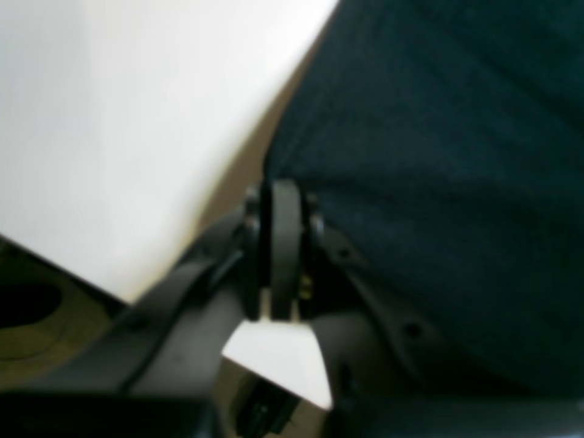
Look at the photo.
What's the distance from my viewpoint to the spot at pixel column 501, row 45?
The depth is 17.6 centimetres.
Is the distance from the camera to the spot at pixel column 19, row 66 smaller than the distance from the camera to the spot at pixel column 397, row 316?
no
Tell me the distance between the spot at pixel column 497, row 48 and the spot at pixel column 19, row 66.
Somewhere around 23.4 centimetres.
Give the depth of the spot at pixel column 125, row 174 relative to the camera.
About 15.7 centimetres.
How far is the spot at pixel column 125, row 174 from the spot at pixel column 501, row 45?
It's about 20.2 centimetres.
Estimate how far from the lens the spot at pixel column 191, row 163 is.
Somewhere near 16.1 centimetres.
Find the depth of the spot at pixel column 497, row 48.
Looks like 17.5 centimetres.
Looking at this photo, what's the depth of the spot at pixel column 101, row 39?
Looks like 15.0 centimetres.
